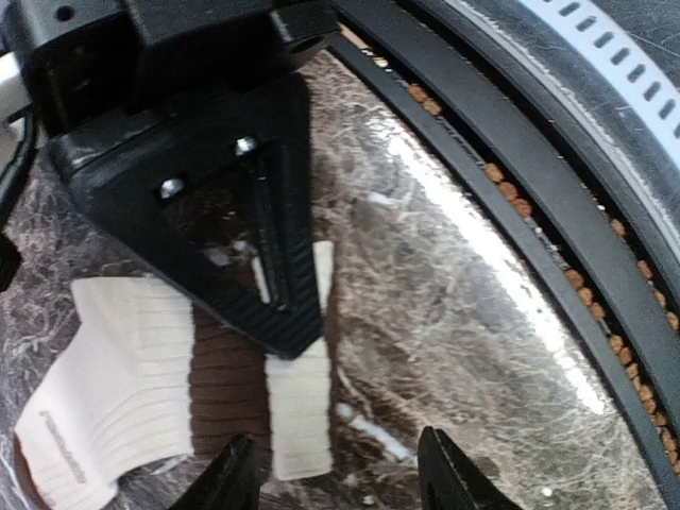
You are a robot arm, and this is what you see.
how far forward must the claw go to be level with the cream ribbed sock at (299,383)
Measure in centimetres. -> around 2.7 cm
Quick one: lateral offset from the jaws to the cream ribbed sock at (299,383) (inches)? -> left 0.5 in
